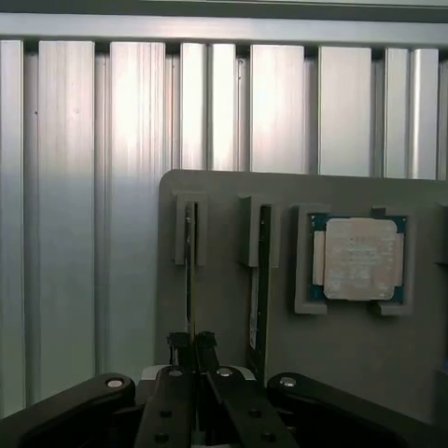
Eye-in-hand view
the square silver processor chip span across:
4.1 centimetres.
